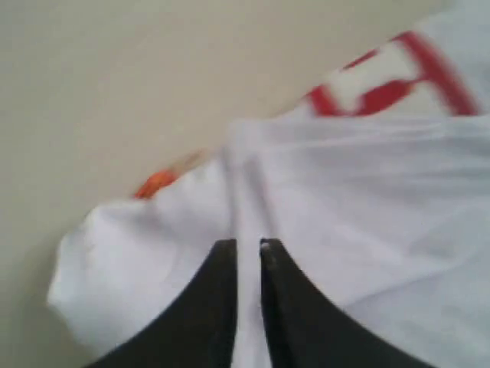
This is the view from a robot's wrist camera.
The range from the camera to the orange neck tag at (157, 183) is 10 inches.
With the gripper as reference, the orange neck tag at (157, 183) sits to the left.
